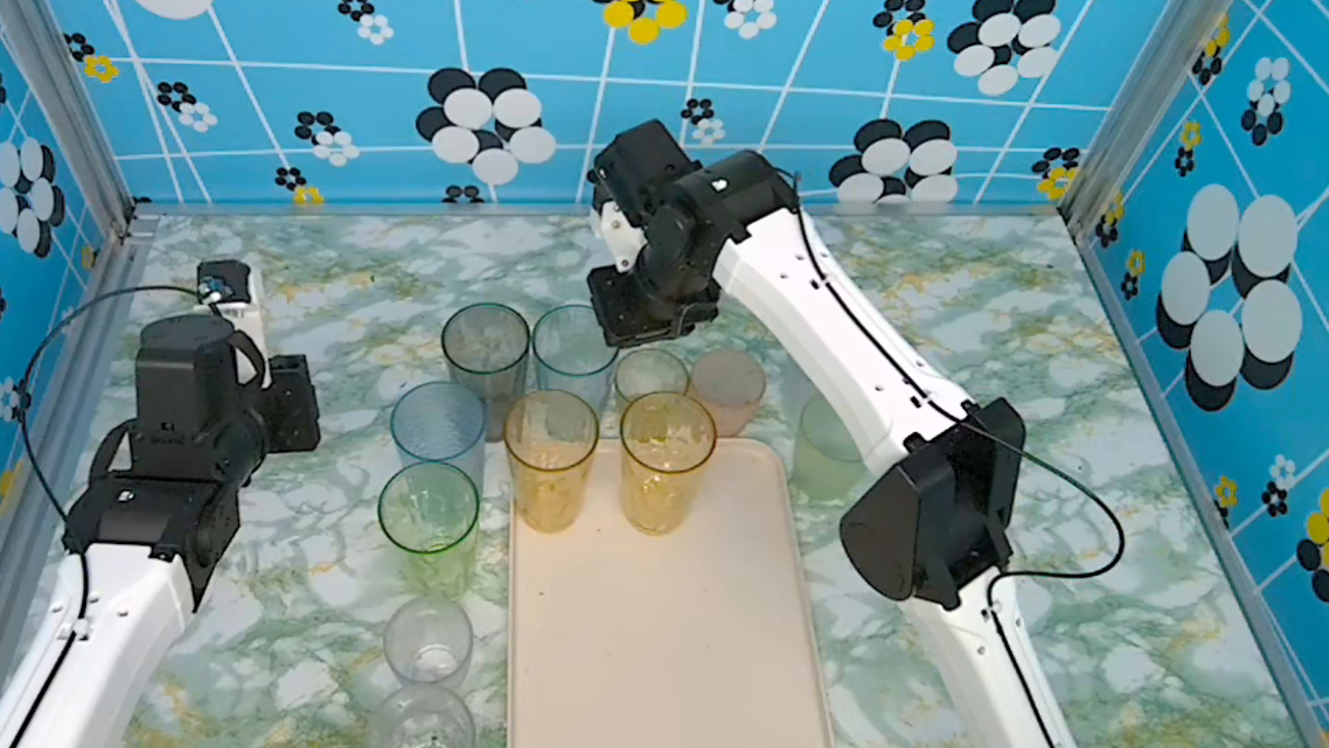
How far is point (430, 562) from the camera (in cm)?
81.9
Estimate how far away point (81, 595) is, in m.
0.518
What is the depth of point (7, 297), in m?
1.036
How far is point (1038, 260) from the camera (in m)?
1.171
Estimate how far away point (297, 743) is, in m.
0.844
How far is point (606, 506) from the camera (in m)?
0.981
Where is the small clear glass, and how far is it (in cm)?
(425, 639), 89.0 cm
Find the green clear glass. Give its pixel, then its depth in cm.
(427, 513), 90.8 cm
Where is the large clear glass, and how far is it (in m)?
(420, 739), 0.838 m
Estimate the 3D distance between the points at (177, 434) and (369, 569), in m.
0.378
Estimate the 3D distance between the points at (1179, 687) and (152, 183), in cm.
119.7
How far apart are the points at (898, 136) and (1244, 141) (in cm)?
33.8
